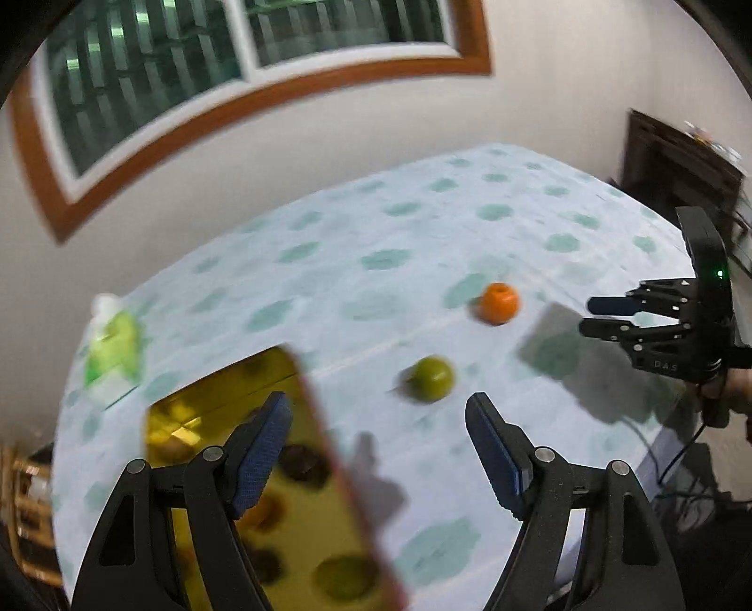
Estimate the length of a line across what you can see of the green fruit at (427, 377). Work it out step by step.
Real span ≈ 3.7 cm
Edges: (410, 371), (453, 387)
Apparent span = √((453 - 410)² + (387 - 371)²) = 46 px
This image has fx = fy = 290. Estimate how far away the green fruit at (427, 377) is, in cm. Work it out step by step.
Distance from the camera = focal length · real span / apparent span = 290 · 3.7 / 46 = 23.3 cm
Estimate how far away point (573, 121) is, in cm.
93.5
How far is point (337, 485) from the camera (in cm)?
19.7
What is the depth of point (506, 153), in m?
0.622
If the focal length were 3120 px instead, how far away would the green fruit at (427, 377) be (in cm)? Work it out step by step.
Distance from the camera = focal length · real span / apparent span = 3120 · 3.7 / 46 = 251.0 cm
